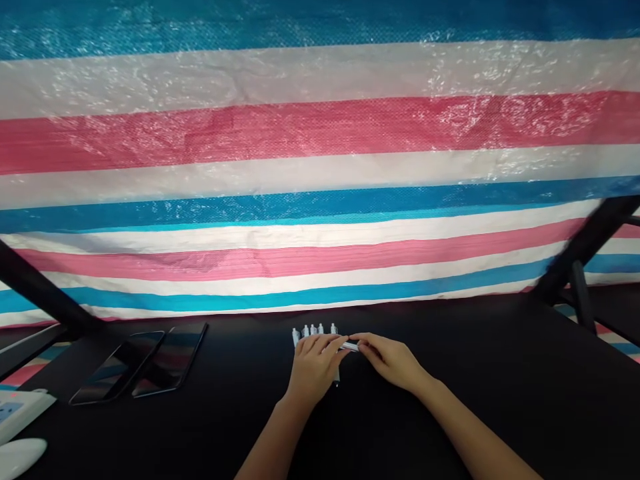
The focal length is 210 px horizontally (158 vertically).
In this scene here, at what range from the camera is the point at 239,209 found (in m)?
0.31

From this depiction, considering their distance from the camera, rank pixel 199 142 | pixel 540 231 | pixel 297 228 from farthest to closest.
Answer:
pixel 540 231, pixel 297 228, pixel 199 142

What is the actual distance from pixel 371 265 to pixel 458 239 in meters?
0.17

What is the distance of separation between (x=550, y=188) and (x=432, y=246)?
0.648 ft

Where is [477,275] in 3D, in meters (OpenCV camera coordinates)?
(0.353, 0.106, 0.445)

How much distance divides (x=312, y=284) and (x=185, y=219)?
0.841 feet

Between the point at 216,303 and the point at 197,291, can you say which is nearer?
the point at 197,291

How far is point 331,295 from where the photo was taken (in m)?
0.45

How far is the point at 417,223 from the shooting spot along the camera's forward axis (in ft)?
1.10

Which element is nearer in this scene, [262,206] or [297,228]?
[262,206]

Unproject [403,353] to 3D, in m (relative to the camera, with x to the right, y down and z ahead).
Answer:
(0.134, 0.238, 0.325)

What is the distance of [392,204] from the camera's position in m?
0.31

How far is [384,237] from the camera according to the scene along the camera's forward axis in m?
0.35

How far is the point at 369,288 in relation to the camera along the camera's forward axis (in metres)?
0.43

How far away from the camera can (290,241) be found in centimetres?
36.4

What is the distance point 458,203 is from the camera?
1.007 ft

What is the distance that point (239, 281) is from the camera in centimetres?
40.7

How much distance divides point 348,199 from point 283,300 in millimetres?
321

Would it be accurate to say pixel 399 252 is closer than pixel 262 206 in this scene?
No

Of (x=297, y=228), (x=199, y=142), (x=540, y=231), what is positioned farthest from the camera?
(x=540, y=231)

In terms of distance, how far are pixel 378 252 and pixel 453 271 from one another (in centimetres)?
18.4

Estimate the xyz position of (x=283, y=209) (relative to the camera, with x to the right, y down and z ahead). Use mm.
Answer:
(-52, -59, 311)

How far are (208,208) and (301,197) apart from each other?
5.41 inches
